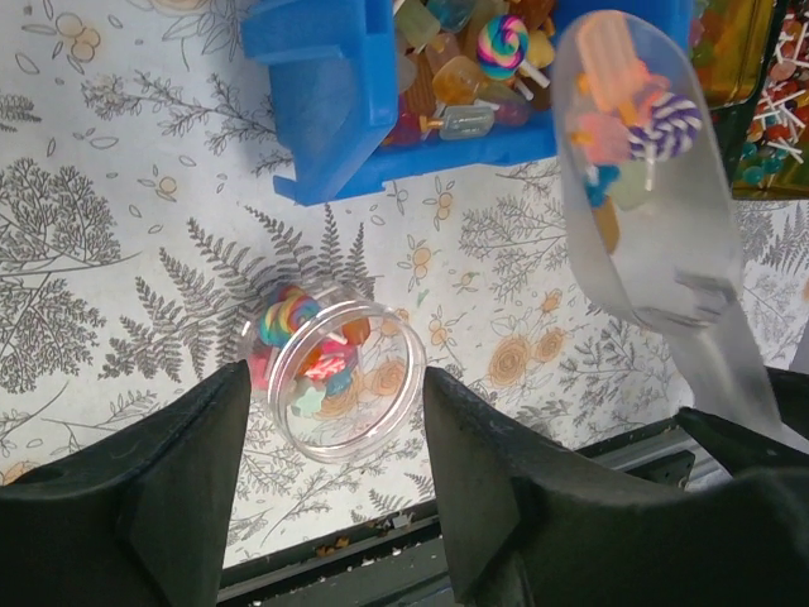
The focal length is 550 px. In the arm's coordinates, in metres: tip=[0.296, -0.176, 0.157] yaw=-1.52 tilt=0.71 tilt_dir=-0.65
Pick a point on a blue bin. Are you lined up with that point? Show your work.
Blue bin: pixel (321, 41)
Going straight down, the gripper lands at: (194, 257)
Gap right in the image ≈ 0.022 m
Gap up in the image ≈ 0.090 m
Image right, in the arm's axes = (cos(yaw), sin(yaw)) = (cos(-1.52), sin(-1.52)) = (0.051, -0.999)
Image up, in the arm's axes = (-sin(yaw), cos(yaw)) = (0.999, 0.051)
Move = gap right × image right + gap up × image up = 0.022 × (0.051, -0.999) + 0.090 × (0.999, 0.051) = (0.091, -0.017) m
Target = tip + move = (0.296, -0.176) + (0.091, -0.017) = (0.387, -0.193) m
Length of the move = √(0.091² + (-0.017)²) = 0.093 m
Lined up (within 0.02 m)? 0.093 ≥ 0.02, so no
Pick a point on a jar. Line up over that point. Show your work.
Jar: pixel (333, 350)
Going straight down, the gripper lands at: (194, 257)
Gap right in the image ≈ 0.063 m
Gap up in the image ≈ -0.053 m
Image right, in the arm's axes = (cos(yaw), sin(yaw)) = (cos(-1.52), sin(-1.52)) = (0.051, -0.999)
Image up, in the arm's axes = (-sin(yaw), cos(yaw)) = (0.999, 0.051)
Move = gap right × image right + gap up × image up = 0.063 × (0.051, -0.999) + (-0.053) × (0.999, 0.051) = (-0.050, -0.066) m
Target = tip + move = (0.296, -0.176) + (-0.050, -0.066) = (0.246, -0.242) m
Length of the move = √((-0.050)² + (-0.066)²) = 0.083 m
Lined up before the move (within 0.02 m)? 0.083 ≥ 0.02, so no
